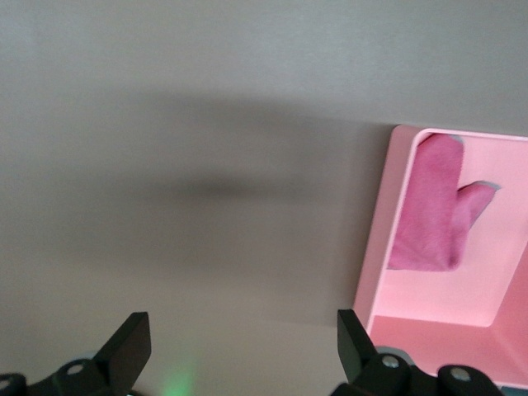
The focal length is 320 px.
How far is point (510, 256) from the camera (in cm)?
45.7
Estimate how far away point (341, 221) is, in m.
0.457
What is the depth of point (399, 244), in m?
0.427
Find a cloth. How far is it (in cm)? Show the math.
Pixel: (435, 209)
Edges: (432, 270), (463, 146)
Apparent size = √((463 - 432)² + (270 - 146)²) = 128 px
Real size ≈ 16.5 cm
Distance from the camera = focal length · real size / apparent size = 320 · 16.5 / 128 = 41.2 cm
